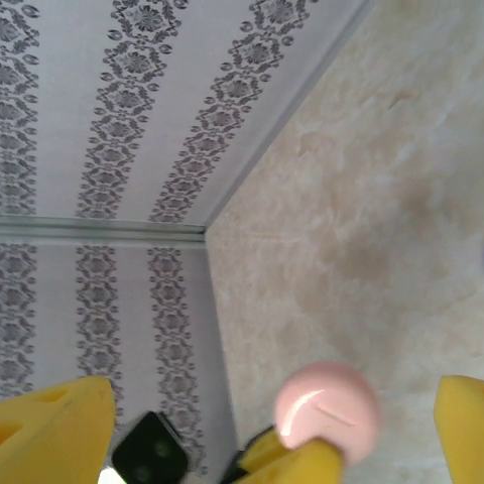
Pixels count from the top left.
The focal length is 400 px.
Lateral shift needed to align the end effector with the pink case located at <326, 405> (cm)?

right 2.3

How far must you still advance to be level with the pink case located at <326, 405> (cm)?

5.8

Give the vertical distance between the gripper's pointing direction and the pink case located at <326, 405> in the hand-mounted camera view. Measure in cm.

down 6.7

